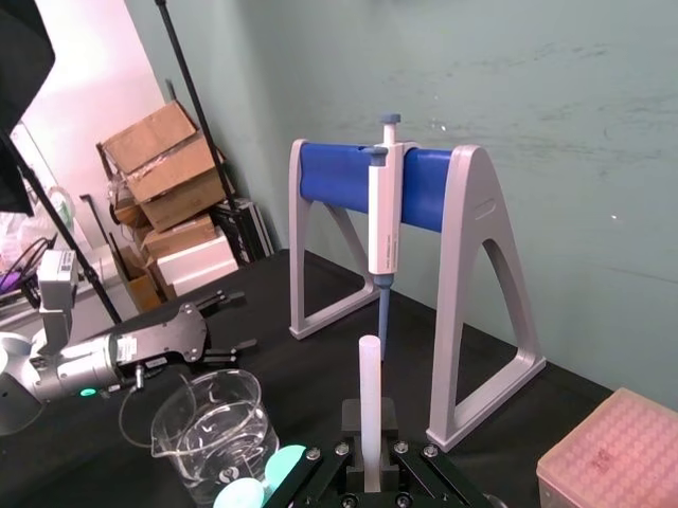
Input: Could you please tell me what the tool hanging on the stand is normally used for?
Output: It is a pipette, normally used for measuring and transferring small volumes of liquid.
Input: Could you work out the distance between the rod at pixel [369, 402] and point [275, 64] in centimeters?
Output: That's roughly 125.2 centimeters.
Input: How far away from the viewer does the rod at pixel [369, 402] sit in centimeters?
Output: The depth is 14.7 centimeters.
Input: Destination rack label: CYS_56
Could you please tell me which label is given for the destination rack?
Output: The destination rack label is CYS_56.
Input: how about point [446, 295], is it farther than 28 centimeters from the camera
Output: Yes.
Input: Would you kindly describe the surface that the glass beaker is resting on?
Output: The beaker is resting on a black tabletop.
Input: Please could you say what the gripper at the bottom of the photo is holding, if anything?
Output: A white, rod-like object
